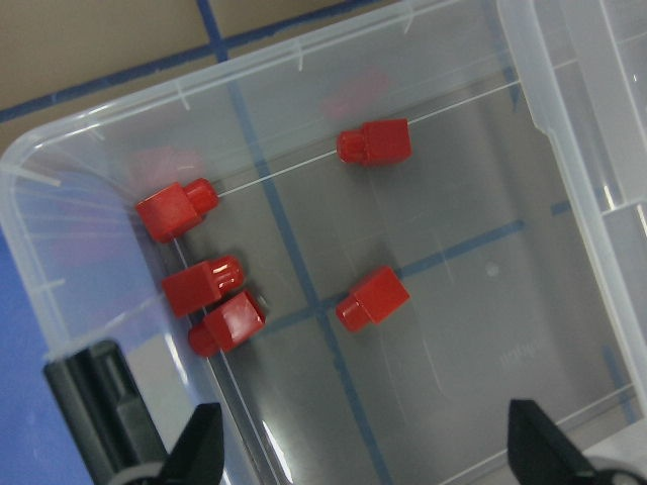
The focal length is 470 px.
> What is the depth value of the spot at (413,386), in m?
0.410 m
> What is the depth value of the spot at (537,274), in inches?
16.8 in
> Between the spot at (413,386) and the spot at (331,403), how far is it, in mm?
74 mm
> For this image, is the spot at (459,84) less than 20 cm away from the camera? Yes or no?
No
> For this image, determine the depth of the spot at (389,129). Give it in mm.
377 mm
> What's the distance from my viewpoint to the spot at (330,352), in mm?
401 mm
